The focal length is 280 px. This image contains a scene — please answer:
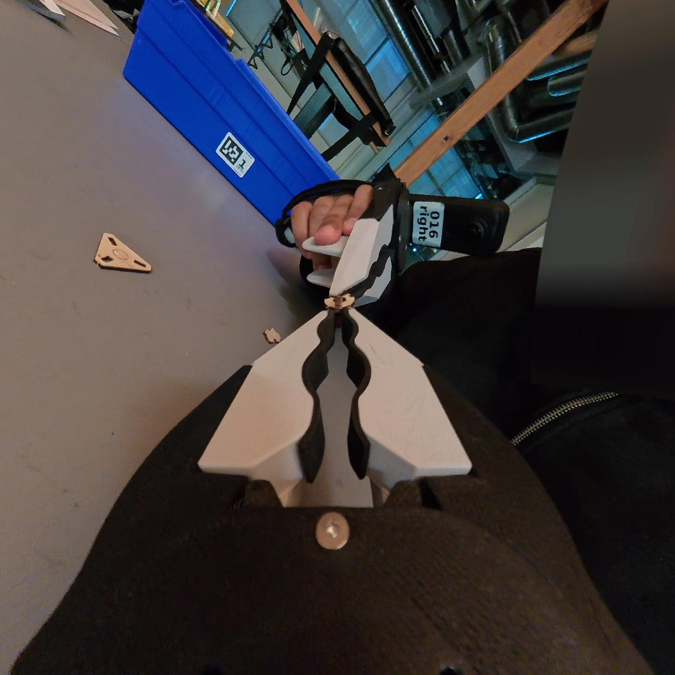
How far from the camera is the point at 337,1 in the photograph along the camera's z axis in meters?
4.72

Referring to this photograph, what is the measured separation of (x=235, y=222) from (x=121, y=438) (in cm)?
26.5

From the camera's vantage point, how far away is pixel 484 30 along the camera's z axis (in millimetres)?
2880

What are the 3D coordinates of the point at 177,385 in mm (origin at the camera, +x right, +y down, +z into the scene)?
(-82, 25, 146)

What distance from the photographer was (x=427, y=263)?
16.53 inches

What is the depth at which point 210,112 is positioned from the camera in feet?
1.09

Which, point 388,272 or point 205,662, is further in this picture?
point 388,272

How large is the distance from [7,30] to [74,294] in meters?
0.25

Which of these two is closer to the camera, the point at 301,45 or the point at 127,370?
the point at 127,370

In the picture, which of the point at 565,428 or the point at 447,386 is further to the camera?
the point at 565,428

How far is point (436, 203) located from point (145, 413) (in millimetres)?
265

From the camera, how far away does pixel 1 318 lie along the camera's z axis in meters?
0.11

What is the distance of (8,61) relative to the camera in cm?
19.2

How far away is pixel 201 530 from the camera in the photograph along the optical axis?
0.164ft

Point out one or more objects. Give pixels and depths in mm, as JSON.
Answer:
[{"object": "triangular wooden plate", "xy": [120, 254], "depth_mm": 164}, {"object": "blue bin", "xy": [219, 105], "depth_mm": 328}, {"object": "grey table", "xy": [109, 365], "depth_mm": 126}]

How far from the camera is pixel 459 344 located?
0.981ft

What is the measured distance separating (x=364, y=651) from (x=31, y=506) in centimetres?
10.7

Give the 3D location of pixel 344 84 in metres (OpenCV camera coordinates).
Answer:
(0.029, -1.142, 1.279)
